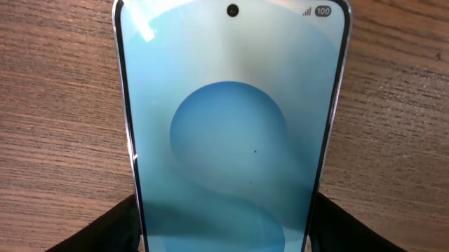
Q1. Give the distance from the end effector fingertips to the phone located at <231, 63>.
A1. The phone located at <231, 63> is 6.0 centimeters away.

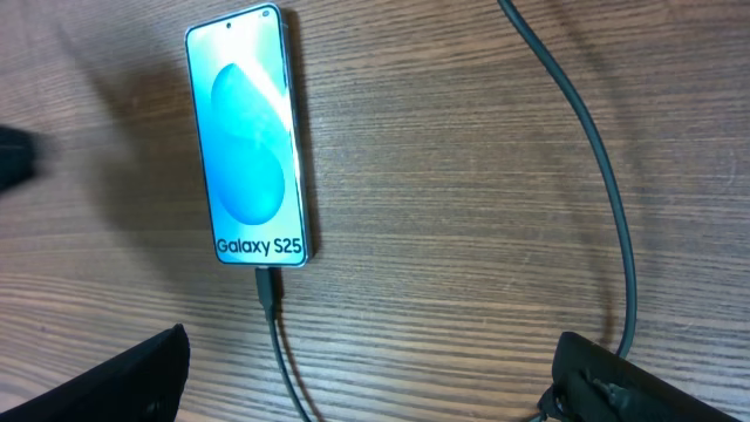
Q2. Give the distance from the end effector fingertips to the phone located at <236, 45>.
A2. The phone located at <236, 45> is 19.0 centimeters away.

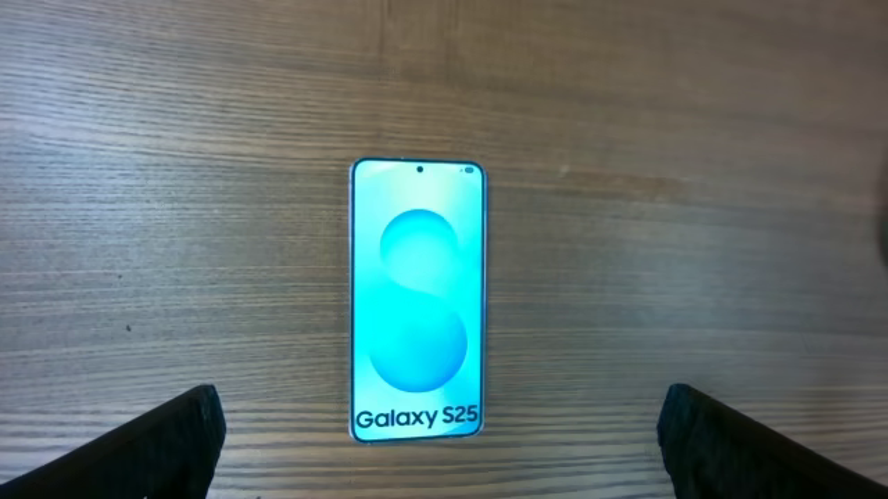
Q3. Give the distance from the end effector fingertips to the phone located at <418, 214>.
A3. The phone located at <418, 214> is 14.5 centimeters away.

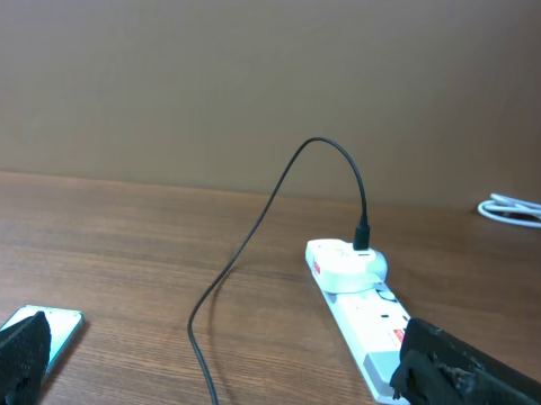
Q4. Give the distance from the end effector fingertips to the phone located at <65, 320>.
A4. The phone located at <65, 320> is 29.5 centimeters away.

